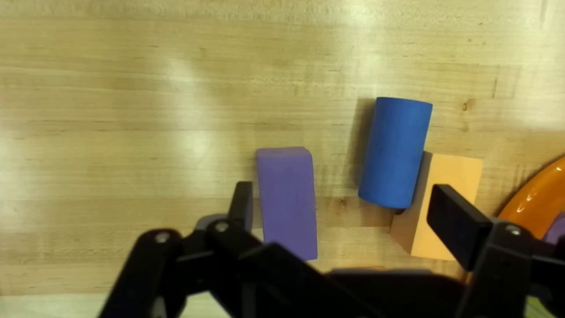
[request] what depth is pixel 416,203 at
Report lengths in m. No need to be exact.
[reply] ~0.23 meters.
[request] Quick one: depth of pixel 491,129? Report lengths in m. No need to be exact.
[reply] ~0.26 meters.
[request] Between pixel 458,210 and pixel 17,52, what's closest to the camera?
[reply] Pixel 458,210.
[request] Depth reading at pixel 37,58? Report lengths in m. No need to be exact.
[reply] ~0.23 meters.
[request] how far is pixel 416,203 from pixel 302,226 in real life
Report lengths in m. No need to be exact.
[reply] ~0.08 meters.
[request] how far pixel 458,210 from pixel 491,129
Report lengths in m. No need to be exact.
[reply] ~0.17 meters.
